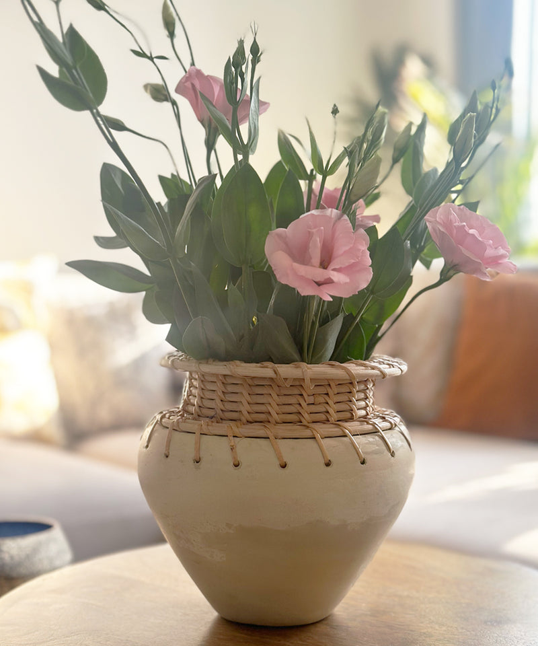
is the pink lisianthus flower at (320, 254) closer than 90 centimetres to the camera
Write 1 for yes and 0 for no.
1
